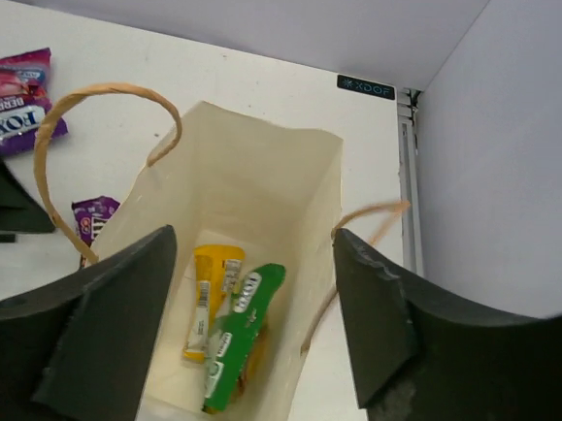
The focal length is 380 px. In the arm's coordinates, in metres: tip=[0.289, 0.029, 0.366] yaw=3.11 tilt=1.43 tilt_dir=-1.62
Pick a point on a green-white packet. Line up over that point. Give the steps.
Green-white packet: pixel (240, 335)
Where the gripper would land: (224, 348)
Gap right in the image ≈ 0.015 m
Gap up in the image ≈ 0.011 m
Image right, in the arm's axes = (cos(yaw), sin(yaw)) = (cos(3.11), sin(3.11)) = (-1.000, 0.032)
Image up, in the arm's axes = (-sin(yaw), cos(yaw)) = (-0.032, -1.000)
Move = gap right × image right + gap up × image up = 0.015 × (-1.000, 0.032) + 0.011 × (-0.032, -1.000) = (-0.015, -0.011) m
Target = tip + move = (0.289, 0.029) + (-0.015, -0.011) = (0.274, 0.018) m
Length of the move = √((-0.015)² + (-0.011)²) = 0.019 m
Lined up before the move (within 0.02 m)? 0.019 < 0.02, so yes
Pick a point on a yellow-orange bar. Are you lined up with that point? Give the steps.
Yellow-orange bar: pixel (208, 296)
Where the gripper would land: (224, 348)
Gap right in the image ≈ -0.021 m
Gap up in the image ≈ 0.063 m
Image right, in the arm's axes = (cos(yaw), sin(yaw)) = (cos(3.11), sin(3.11)) = (-1.000, 0.032)
Image up, in the arm's axes = (-sin(yaw), cos(yaw)) = (-0.032, -1.000)
Move = gap right × image right + gap up × image up = -0.021 × (-1.000, 0.032) + 0.063 × (-0.032, -1.000) = (0.019, -0.064) m
Target = tip + move = (0.289, 0.029) + (0.019, -0.064) = (0.308, -0.035) m
Length of the move = √(0.019² + (-0.064)²) = 0.067 m
Lined up (within 0.02 m)? 0.067 ≥ 0.02, so no
